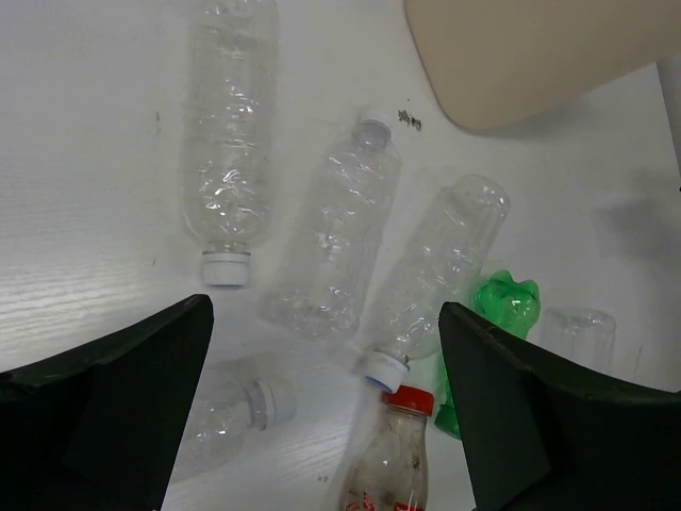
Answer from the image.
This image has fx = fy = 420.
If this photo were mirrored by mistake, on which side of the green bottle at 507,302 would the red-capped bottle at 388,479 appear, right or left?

right

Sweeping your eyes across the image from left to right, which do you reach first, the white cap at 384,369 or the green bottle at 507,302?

the white cap

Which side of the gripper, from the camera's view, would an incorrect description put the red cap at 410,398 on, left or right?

left

